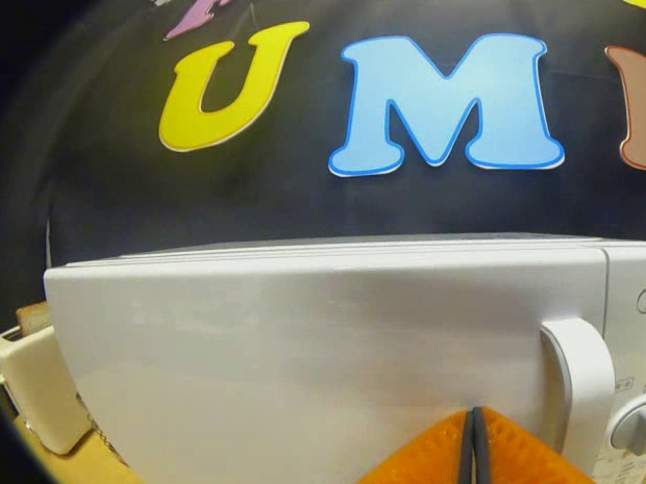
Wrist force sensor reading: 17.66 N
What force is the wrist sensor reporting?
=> The wrist sensor is reporting a force of 17.66 N.
Is the white microwave at (315, 360) more in the foreground than the point at (508, 463)? (Y/N)
=> N.
Depth to the point at (341, 72), please.
=> 0.51 m.
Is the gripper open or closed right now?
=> The gripper looks closed, with its dark fingers close together at the bottom of the view.
What is the distance between the camera and the point at (302, 194)?
=> 0.52 m.
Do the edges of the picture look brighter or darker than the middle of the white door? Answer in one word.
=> Darker
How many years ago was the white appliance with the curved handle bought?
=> The photo can't show when the appliance was bought, so I can't tell.
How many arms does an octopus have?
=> An octopus has eight arms.
